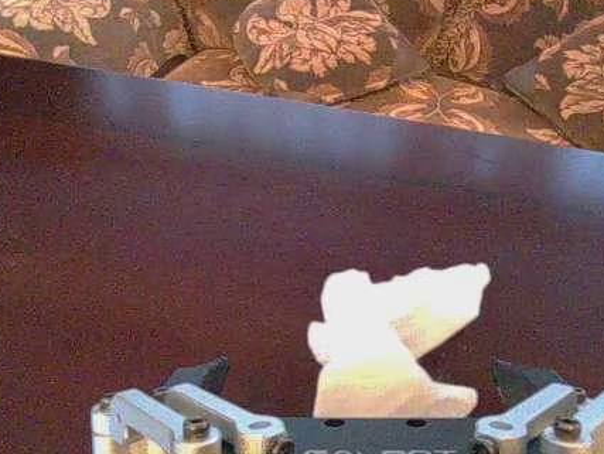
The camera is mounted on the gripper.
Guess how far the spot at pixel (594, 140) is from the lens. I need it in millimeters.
around 1033mm
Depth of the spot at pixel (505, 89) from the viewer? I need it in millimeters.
around 1201mm
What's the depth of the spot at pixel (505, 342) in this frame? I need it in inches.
around 9.6in
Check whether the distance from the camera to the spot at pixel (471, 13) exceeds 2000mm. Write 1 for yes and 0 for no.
0
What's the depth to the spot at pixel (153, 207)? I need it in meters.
around 0.316m
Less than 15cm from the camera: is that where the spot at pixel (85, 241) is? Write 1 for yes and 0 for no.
0
